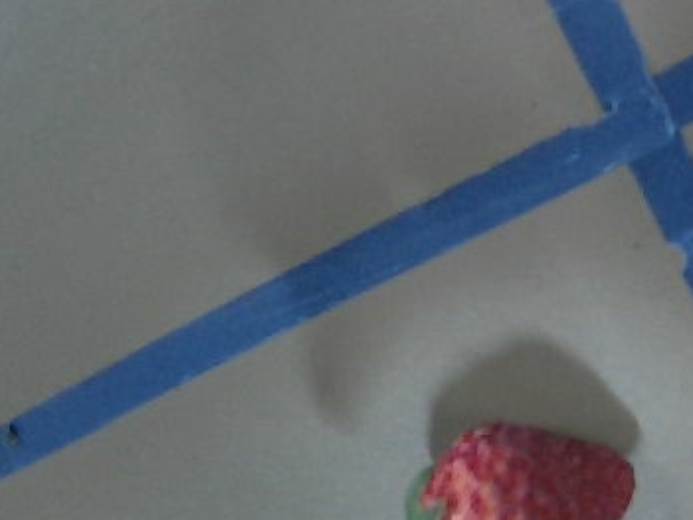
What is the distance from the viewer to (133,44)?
6.62 inches

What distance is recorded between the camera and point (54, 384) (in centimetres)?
19.0

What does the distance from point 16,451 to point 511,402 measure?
0.338 ft

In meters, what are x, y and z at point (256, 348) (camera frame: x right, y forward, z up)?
(-0.017, 0.178, -0.017)

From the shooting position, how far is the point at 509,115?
0.155m

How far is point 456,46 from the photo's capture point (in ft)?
0.506

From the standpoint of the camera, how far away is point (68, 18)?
6.68 inches

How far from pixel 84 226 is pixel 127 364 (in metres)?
0.028

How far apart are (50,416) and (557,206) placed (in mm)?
110

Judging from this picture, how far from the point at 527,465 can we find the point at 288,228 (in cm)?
6.1

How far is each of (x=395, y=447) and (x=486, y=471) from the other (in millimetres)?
22

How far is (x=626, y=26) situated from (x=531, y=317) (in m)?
0.053

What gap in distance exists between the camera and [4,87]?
0.176 metres

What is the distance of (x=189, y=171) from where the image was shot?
0.172 m

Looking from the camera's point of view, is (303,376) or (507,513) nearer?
(507,513)

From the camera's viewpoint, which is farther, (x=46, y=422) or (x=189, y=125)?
(x=46, y=422)

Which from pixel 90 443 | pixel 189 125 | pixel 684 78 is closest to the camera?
pixel 684 78

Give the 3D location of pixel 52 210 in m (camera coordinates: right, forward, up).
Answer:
(-0.055, 0.180, 0.009)

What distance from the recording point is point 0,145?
0.180 metres

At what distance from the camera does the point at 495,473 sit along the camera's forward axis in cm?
15.9

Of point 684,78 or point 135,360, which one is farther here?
point 135,360

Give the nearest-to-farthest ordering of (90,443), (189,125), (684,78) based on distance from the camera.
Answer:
(684,78), (189,125), (90,443)

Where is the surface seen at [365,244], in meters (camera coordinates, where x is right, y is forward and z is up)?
(0.003, 0.167, 0.003)
